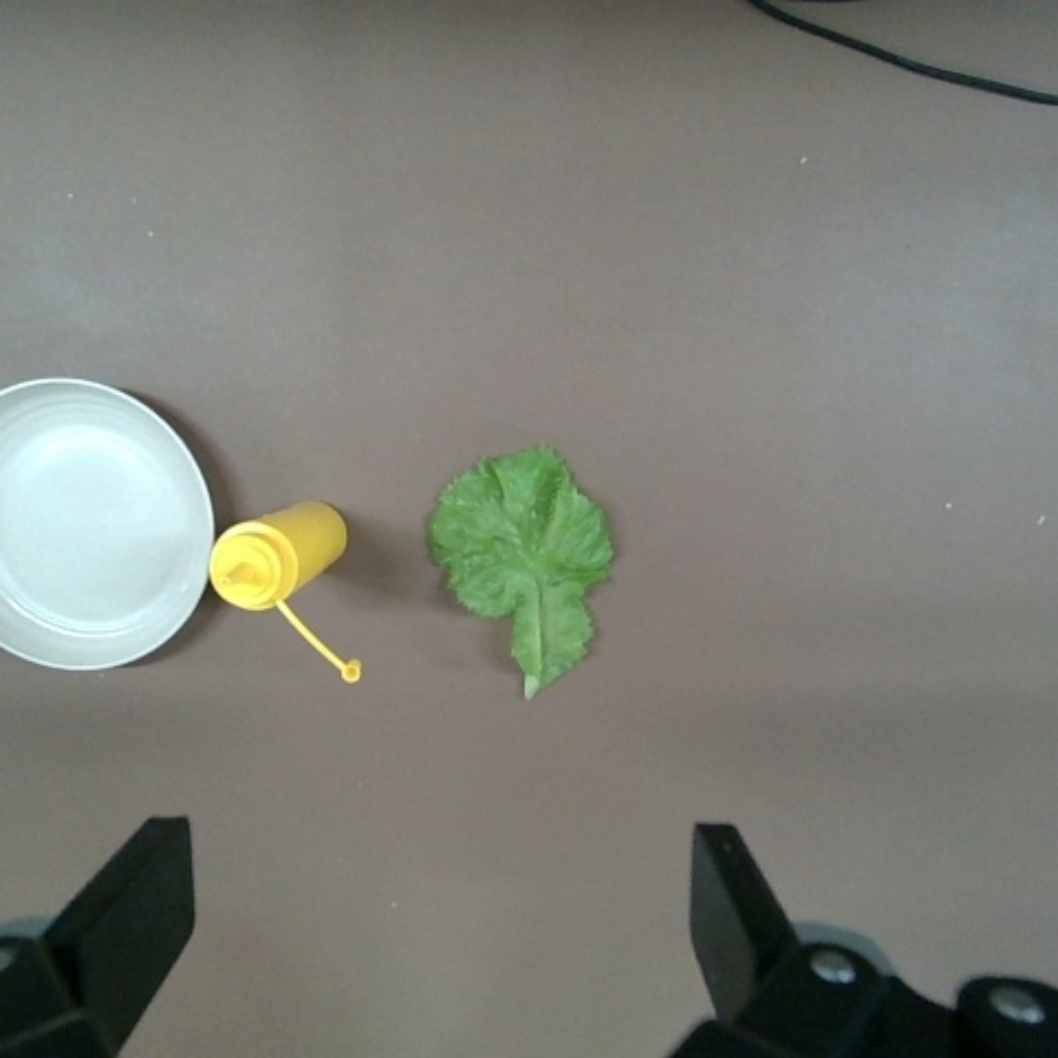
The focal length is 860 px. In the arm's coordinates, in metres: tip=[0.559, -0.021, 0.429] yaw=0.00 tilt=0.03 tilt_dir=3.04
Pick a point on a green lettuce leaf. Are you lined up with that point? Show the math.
Green lettuce leaf: at (516, 538)
Going straight down, the gripper lands at: (503, 552)
Offset right in the image ≈ 0.009 m
Offset up in the image ≈ 0.009 m
Image right, in the arm's axes = (cos(yaw), sin(yaw)) = (cos(0.00), sin(0.00)) = (1.000, 0.000)
Image up, in the arm's axes = (-sin(yaw), cos(yaw)) = (0.000, 1.000)
Move = offset right · image right + offset up · image up = 0.009 · (1.000, 0.000) + 0.009 · (0.000, 1.000) = (0.009, 0.009) m
Goal = tip + move = (0.559, -0.021) + (0.009, 0.009) = (0.568, -0.012) m
Distance to move = √(0.009² + 0.009²) = 0.013 m
Lined up (within 0.02 m)? 0.013 < 0.02, so yes
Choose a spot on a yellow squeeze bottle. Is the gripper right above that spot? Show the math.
Yellow squeeze bottle: at (267, 556)
Going straight down, the gripper lands at: (503, 552)
Offset right in the image ≈ -0.118 m
Offset up in the image ≈ 0.017 m
Image right, in the arm's axes = (cos(yaw), sin(yaw)) = (cos(0.00), sin(0.00)) = (1.000, 0.000)
Image up, in the arm's axes = (-sin(yaw), cos(yaw)) = (0.000, 1.000)
Move = offset right · image right + offset up · image up = -0.118 · (1.000, 0.000) + 0.017 · (0.000, 1.000) = (-0.118, 0.017) m
Goal = tip + move = (0.559, -0.021) + (-0.118, 0.017) = (0.441, -0.004) m
Distance to move = √((-0.118)² + 0.017²) = 0.119 m
Lined up (within 0.02 m)? 0.119 ≥ 0.02, so no
